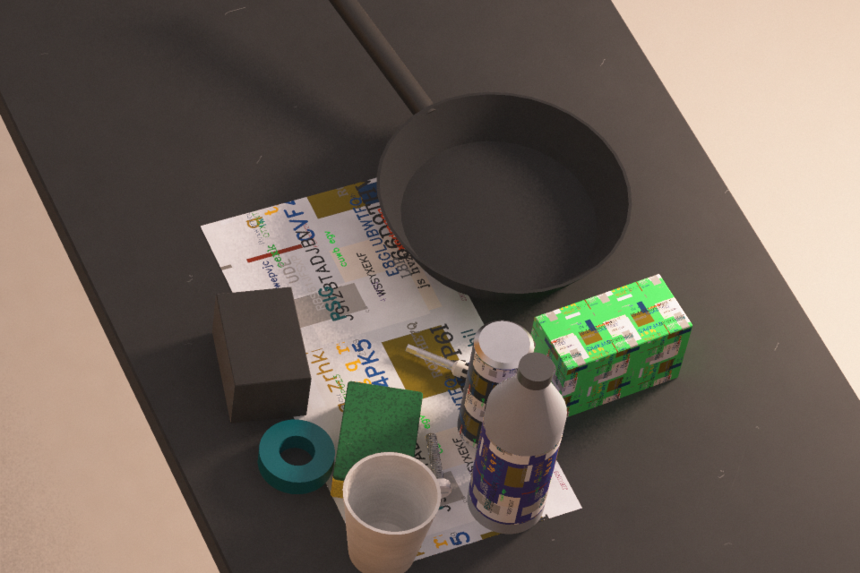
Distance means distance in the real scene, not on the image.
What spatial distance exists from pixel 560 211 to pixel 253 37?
13.97 inches

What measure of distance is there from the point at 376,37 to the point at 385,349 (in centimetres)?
32.9

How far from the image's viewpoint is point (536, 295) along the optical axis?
3117mm

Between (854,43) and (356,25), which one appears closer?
(356,25)

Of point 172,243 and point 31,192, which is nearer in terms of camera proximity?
point 172,243

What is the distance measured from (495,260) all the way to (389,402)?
21.7 cm

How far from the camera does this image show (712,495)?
3.032 meters

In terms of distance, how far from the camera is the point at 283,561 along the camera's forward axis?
2.941 m

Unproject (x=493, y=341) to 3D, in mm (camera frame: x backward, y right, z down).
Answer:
(-2941, 55, 48)

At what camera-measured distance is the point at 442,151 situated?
10.605 feet

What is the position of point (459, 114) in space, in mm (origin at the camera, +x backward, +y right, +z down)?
(-3227, 28, -164)

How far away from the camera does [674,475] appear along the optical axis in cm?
304.1

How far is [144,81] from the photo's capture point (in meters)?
3.251

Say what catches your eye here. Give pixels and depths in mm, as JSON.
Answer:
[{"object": "cup", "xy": [388, 510], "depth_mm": 2961}, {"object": "pan", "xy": [494, 185], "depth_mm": 3214}]

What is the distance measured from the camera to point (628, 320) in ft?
9.965

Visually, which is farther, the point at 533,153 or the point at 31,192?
the point at 31,192

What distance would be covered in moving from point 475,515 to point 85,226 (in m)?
0.467

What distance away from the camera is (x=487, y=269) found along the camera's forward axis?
315.3 cm
